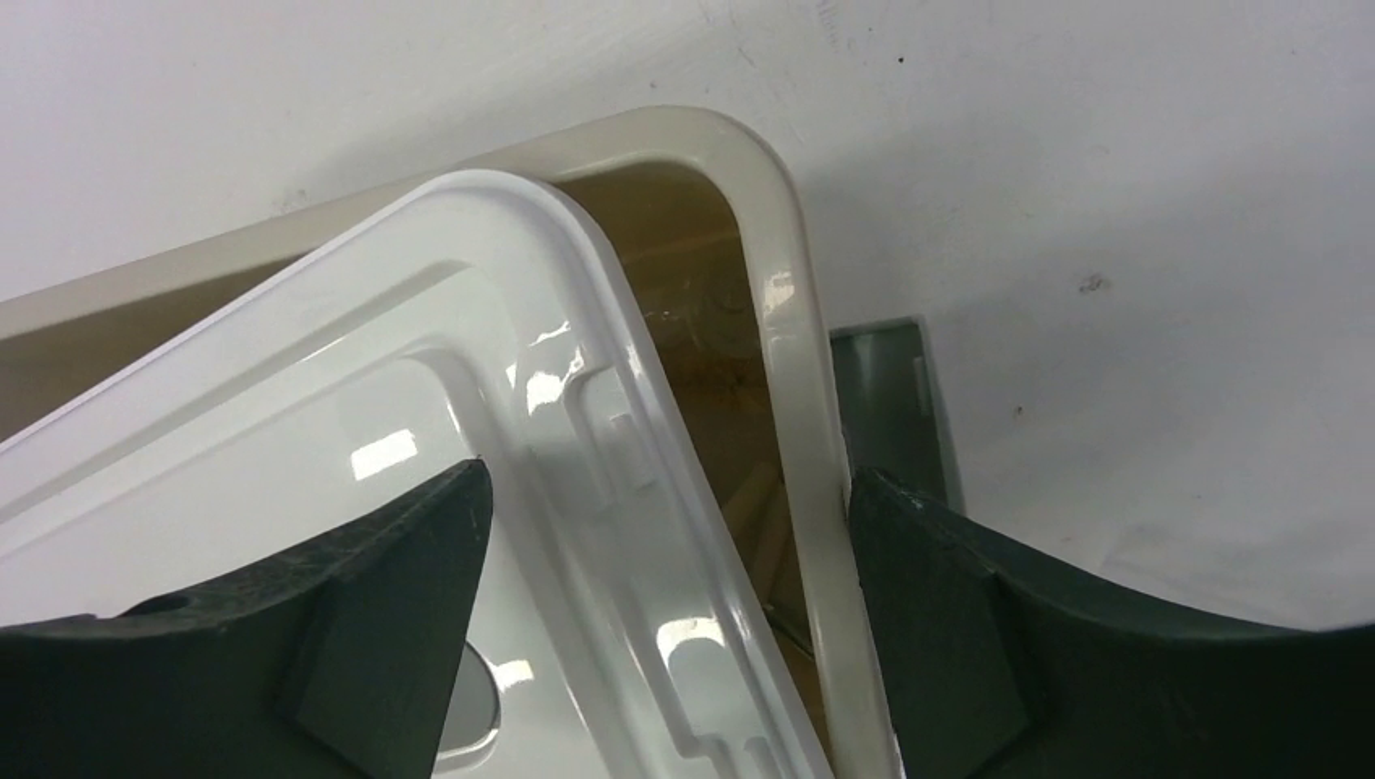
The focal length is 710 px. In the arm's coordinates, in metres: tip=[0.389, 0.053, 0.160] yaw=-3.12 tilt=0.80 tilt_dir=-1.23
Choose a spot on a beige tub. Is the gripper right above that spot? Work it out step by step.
Beige tub: at (795, 323)
Where the gripper would land: (668, 474)
Offset right in the image ≈ 0.025 m
Offset up in the image ≈ 0.032 m
Image right, in the arm's axes = (cos(yaw), sin(yaw)) = (cos(-3.12), sin(-3.12)) = (-1.000, -0.022)
Image up, in the arm's axes = (-sin(yaw), cos(yaw)) = (0.022, -1.000)
Move = offset right · image right + offset up · image up = 0.025 · (-1.000, -0.022) + 0.032 · (0.022, -1.000) = (-0.024, -0.033) m
Target = tip + move = (0.389, 0.053) + (-0.024, -0.033) = (0.365, 0.020) m
Length of the move = √((-0.024)² + (-0.033)²) = 0.041 m
Lined up (within 0.02 m)? 0.041 ≥ 0.02, so no
